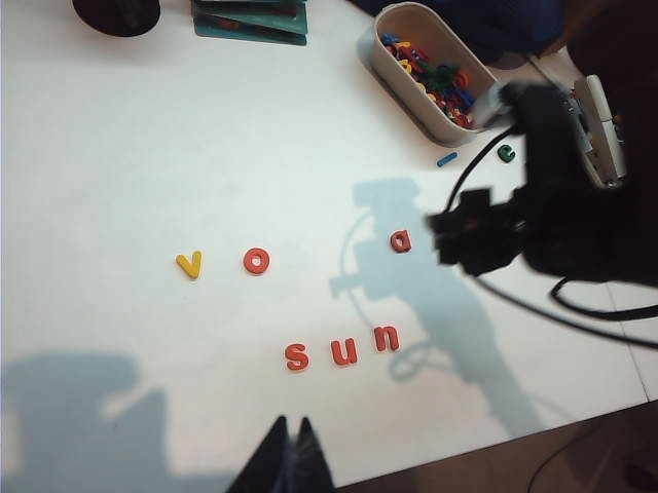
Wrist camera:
How far into the scene is the spot at pixel x=631, y=74, counting from the camera?
Answer: 70.8 centimetres.
How far is the spot at pixel x=17, y=120 from where the picture was taken?
Answer: 41.7 centimetres.
What's the z-distance of the spot at pixel x=46, y=389 from the camera?
Answer: 35.5 centimetres.
Please tell me the depth of the spot at pixel x=368, y=61 as seen from the camera.
Answer: 59.1 centimetres.
How far into the scene is the spot at pixel x=546, y=255, counting from the camera?
Answer: 29.0 centimetres.
If you measured from the camera, how much farther would the spot at pixel x=609, y=426 be than the spot at pixel x=468, y=235?
Answer: 112.8 centimetres.
What's the spatial distance between the spot at pixel x=609, y=426 and the spot at pixel x=368, y=61?
Answer: 136.2 centimetres.
The spot at pixel x=46, y=389 to the spot at pixel x=546, y=255, how far?
Answer: 37.0 centimetres.
